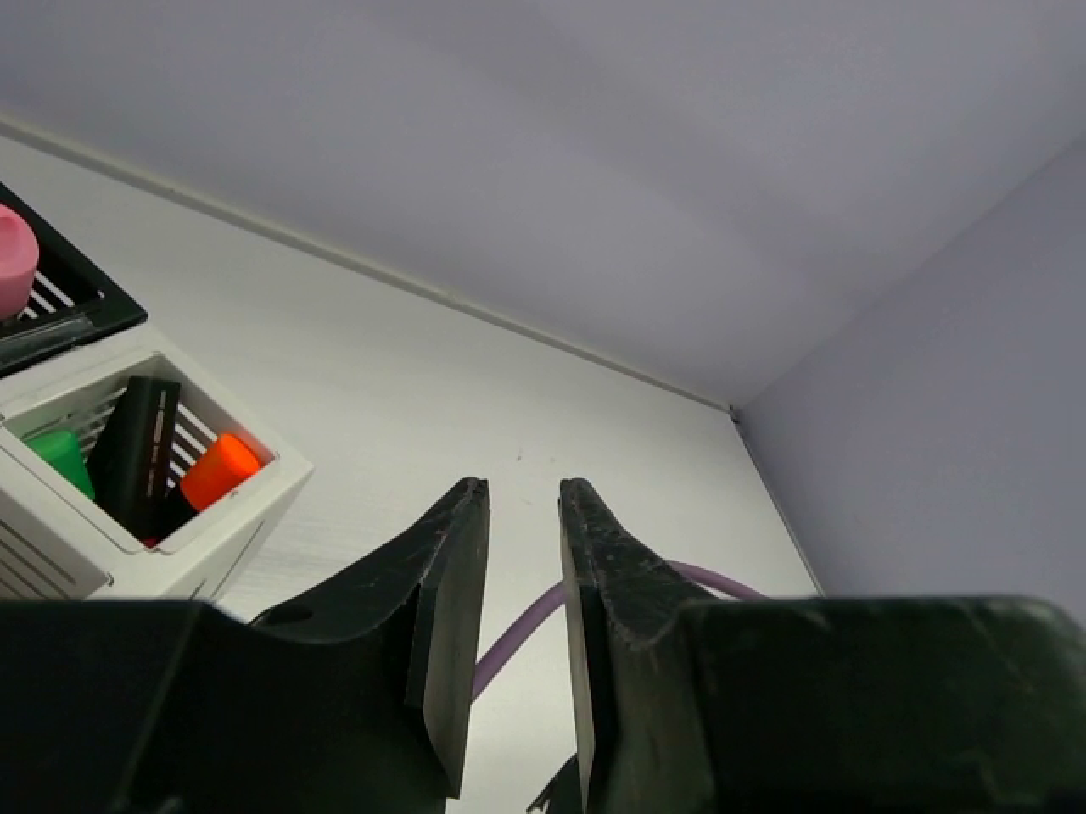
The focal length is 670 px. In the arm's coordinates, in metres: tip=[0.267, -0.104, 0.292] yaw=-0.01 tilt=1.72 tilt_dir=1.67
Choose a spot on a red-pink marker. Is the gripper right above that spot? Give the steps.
Red-pink marker: at (17, 236)
Going straight down, the gripper lands: below the picture
Offset right in the picture ≈ -0.166 m
Offset up in the picture ≈ 0.151 m
Picture right, in the arm's axes = (cos(yaw), sin(yaw)) = (cos(-0.01), sin(-0.01)) = (1.000, -0.010)
Picture up, in the arm's axes = (-sin(yaw), cos(yaw)) = (0.010, 1.000)
Move = offset right × picture right + offset up × picture up = -0.166 × (1.000, -0.010) + 0.151 × (0.010, 1.000) = (-0.164, 0.153) m
Goal = tip + move = (0.267, -0.104) + (-0.164, 0.153) = (0.103, 0.049) m
Distance to move = √((-0.164)² + 0.153²) = 0.224 m
Lined up (within 0.02 m)? 0.224 ≥ 0.02, so no
